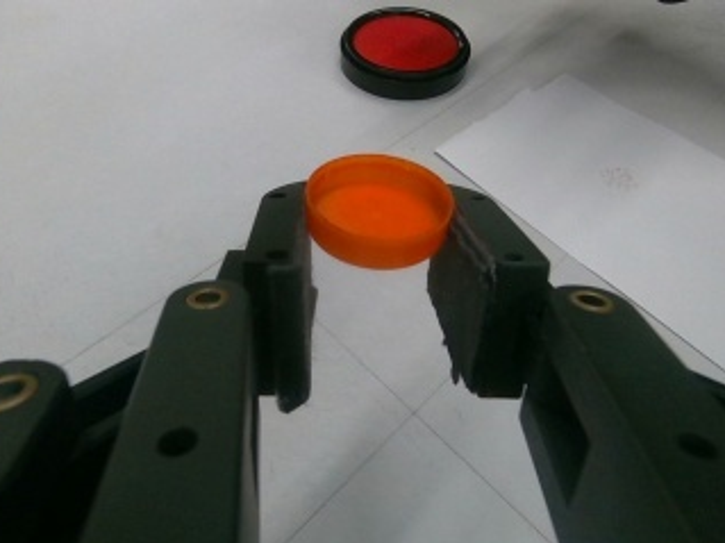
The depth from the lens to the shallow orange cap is 109 millimetres.
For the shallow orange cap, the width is 31 millimetres.
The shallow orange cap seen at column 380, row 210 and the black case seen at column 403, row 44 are 187 millimetres apart.
